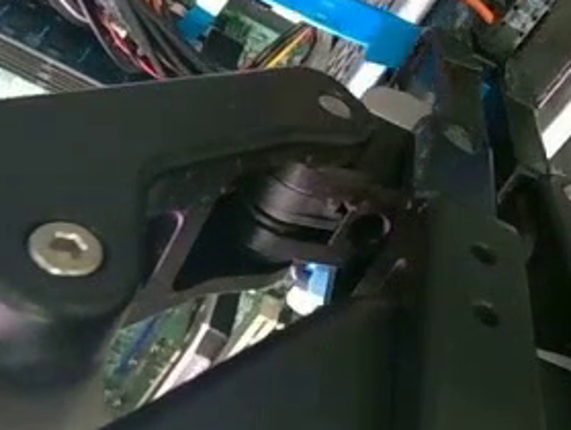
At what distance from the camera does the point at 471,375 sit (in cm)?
7.2

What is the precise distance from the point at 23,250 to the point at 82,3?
192 mm

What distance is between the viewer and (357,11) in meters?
0.16

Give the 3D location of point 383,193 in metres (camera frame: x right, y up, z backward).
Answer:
(0.014, 0.003, -0.111)

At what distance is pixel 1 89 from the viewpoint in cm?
34.3

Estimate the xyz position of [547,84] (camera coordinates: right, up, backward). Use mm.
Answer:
(53, 26, -158)

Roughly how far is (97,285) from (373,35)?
0.10 m

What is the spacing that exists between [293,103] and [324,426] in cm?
4.8

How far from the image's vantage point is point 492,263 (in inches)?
3.47

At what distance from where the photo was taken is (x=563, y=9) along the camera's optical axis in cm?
14.8

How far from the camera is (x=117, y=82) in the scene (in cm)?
30.1

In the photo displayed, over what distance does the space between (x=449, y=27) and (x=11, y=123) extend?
3.73 inches

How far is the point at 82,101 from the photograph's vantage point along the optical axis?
0.09 m

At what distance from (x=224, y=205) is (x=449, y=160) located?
0.03 metres

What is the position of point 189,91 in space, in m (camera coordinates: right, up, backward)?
(-0.011, 0.015, -0.099)

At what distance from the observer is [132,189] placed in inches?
3.24

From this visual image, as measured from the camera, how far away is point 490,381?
0.07m
